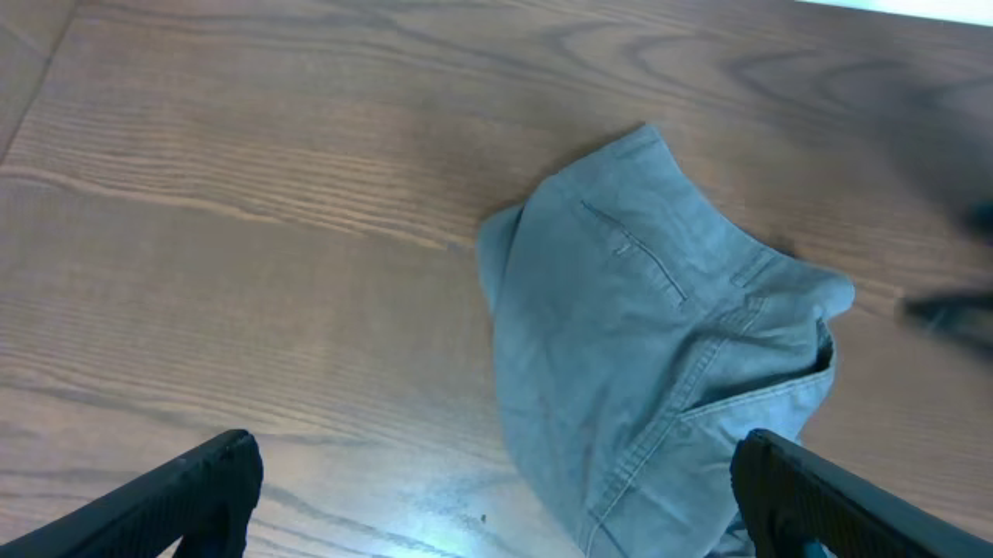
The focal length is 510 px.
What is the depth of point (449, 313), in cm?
46.4
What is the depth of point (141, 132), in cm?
51.0
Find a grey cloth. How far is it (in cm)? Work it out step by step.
Pixel: (663, 349)
Edge pixels: (535, 491), (739, 231)
Apparent size = √((739 - 535)² + (491 - 231)²) = 330 px
Actual size ≈ 30.4 cm
Distance = focal length × actual size / apparent size = 510 × 30.4 / 330 = 47.0 cm
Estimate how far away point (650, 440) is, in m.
0.41
